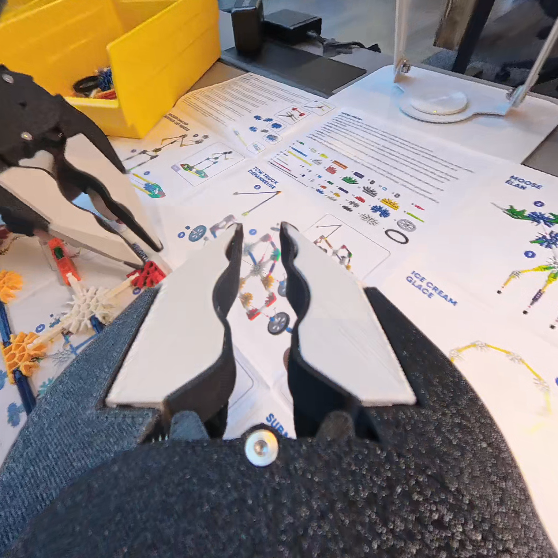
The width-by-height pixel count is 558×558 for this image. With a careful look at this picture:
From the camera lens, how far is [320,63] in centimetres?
44.2

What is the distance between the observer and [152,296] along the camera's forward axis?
0.090 meters

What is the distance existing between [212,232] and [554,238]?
268mm

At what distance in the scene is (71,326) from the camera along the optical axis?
20.7 cm

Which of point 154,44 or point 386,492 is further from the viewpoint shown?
point 154,44

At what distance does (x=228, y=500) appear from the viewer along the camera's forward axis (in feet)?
0.156

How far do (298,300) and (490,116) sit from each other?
1.214 ft

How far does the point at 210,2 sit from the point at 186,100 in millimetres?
160

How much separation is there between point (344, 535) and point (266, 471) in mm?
14

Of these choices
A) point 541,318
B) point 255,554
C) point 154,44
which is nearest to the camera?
point 255,554

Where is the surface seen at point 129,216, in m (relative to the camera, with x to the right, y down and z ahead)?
(-0.113, -0.048, 0.214)

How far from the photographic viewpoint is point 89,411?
0.061 metres

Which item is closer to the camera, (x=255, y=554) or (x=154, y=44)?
(x=255, y=554)

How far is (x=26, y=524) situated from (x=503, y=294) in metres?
0.253

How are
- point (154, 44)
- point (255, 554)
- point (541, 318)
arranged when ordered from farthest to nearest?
point (154, 44) → point (541, 318) → point (255, 554)

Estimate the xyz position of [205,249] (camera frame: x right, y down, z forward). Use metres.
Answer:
(-0.029, -0.012, 0.111)

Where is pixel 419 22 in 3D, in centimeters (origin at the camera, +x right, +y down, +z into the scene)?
(113.0, -208.2, 228.6)

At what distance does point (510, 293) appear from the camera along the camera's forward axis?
0.210m

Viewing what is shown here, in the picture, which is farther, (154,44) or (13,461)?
(154,44)

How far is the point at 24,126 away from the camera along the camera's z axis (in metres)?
0.181

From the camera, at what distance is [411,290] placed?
21.6cm

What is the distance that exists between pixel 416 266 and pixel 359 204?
0.256 ft

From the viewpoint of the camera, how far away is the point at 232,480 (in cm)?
5.0
